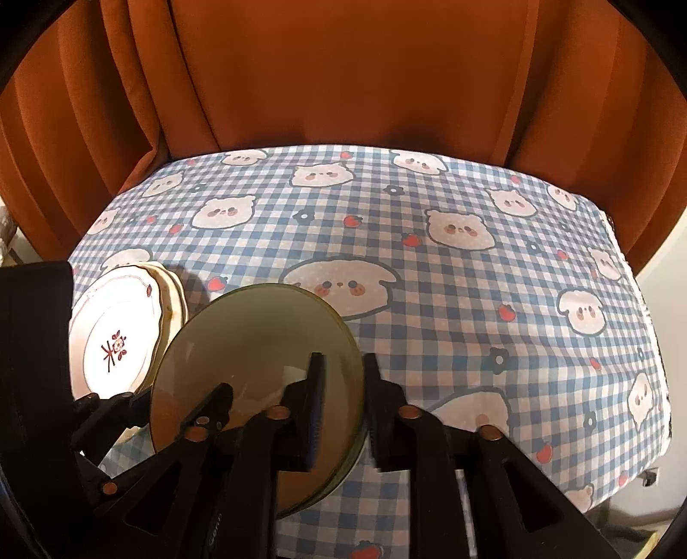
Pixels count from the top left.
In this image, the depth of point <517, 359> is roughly 223 millimeters.
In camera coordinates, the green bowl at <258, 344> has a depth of 161 millimeters.
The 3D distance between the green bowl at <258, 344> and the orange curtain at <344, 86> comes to 444 millimeters.
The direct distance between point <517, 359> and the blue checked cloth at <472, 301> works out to 82 millimeters.
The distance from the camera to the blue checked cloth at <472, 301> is 266 millimeters.
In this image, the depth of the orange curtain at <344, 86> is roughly 357 millimeters.
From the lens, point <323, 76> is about 341 millimeters away.
